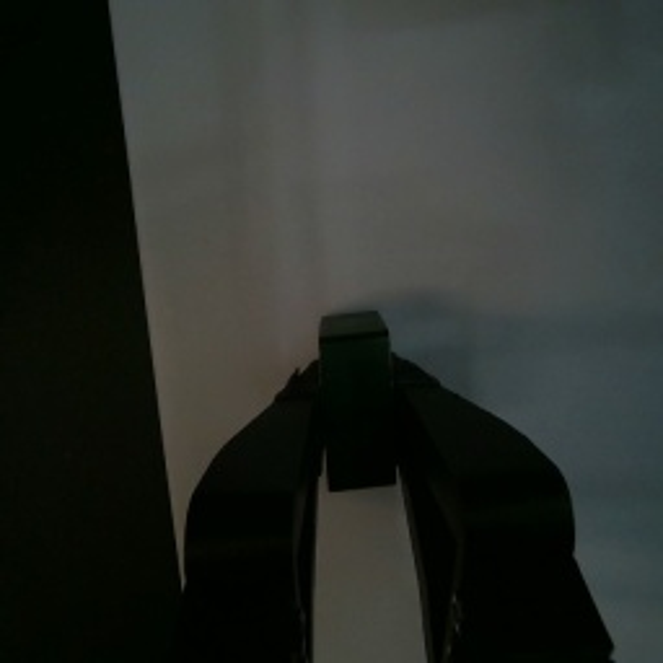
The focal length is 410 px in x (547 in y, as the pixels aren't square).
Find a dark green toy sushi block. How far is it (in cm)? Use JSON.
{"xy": [356, 363], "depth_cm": 11.5}
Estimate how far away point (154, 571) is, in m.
0.171
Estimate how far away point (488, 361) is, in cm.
14.6
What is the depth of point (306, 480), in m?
0.096
